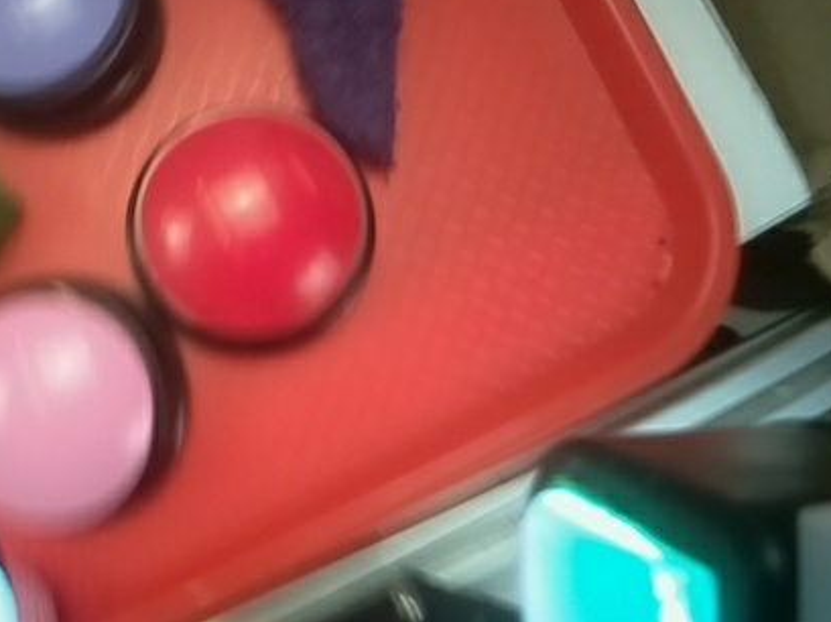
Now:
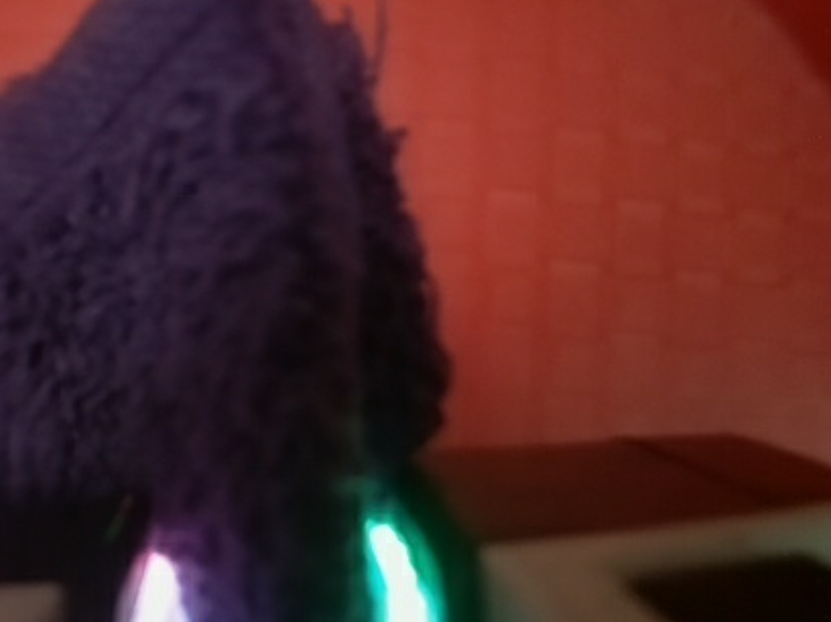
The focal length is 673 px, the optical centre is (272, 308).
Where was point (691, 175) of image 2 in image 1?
[497, 6]
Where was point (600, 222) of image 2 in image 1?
[460, 12]
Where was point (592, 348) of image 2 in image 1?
[446, 54]
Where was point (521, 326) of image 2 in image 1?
[423, 38]
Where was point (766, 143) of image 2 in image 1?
[529, 2]
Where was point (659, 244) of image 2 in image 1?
[479, 26]
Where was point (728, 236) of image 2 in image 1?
[506, 30]
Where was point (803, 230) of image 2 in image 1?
[535, 37]
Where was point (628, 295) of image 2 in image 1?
[464, 40]
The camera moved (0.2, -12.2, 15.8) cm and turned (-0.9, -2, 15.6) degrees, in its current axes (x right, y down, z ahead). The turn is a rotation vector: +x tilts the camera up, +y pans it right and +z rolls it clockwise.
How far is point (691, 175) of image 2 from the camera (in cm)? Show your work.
Match in image 1: (497, 6)
Lens distortion: too large to triangulate
Estimated depth ≈ 9.1 cm
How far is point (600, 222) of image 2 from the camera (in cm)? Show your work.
Match in image 1: (460, 12)
Lens distortion: small
With the camera's turn undone = (460, 12) rotated by (0.9, 2, -15.6) degrees = (397, -47)
Parallax in y = -47 − 222 = -269 px
Pixels from centre = -47 − 308 = -355 px
Depth = (focal length × move down − pixels from centre × move ahead) / parallax = (673 × (-12.2) − (-355) × 15.8) / (-269) = (-8210.6 − (-5609)) / (-269) = -2601.6 / (-269) = 9.7 cm
